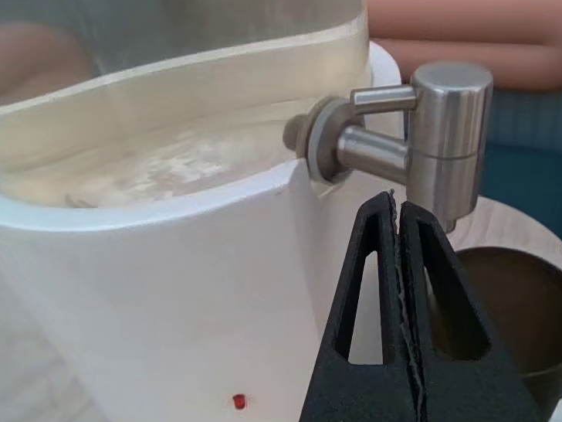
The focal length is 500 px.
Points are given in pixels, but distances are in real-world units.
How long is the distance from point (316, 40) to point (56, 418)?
1.288ft

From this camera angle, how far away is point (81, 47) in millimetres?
191

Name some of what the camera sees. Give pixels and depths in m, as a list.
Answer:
- dark cup [522,318]: 0.259 m

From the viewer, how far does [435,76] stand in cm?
17.5

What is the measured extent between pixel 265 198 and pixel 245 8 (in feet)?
0.235

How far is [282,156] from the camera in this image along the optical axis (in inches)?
8.80

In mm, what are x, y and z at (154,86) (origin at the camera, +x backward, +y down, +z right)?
(-203, -48, -48)

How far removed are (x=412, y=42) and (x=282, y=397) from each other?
98.8 cm

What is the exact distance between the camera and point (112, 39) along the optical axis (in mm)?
190

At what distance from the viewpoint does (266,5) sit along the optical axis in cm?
19.8

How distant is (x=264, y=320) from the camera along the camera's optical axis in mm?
235

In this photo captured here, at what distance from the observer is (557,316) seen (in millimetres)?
242

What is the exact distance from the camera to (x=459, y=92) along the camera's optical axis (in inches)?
6.60

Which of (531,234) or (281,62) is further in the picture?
(531,234)

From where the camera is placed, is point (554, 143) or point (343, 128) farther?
point (554, 143)

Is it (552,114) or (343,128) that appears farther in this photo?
(552,114)

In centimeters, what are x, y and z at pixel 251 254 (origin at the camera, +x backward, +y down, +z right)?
(-21.2, 1.8, -1.2)

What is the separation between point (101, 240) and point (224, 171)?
2.18 inches
